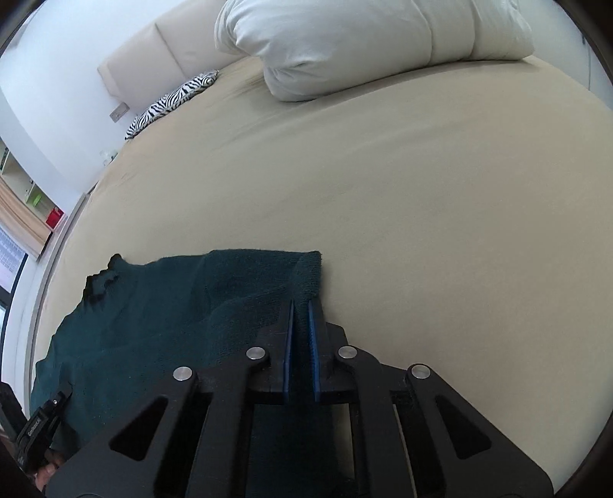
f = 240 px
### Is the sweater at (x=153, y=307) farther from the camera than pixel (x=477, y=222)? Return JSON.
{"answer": true}

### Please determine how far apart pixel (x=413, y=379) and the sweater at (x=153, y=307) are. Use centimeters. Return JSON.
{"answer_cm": 21.1}

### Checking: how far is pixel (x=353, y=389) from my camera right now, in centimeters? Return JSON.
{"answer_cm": 6.6}

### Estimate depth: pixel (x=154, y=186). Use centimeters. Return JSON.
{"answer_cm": 37.0}

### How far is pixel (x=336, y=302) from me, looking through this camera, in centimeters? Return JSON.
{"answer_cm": 14.9}

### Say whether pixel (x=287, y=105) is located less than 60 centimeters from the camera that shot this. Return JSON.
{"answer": true}

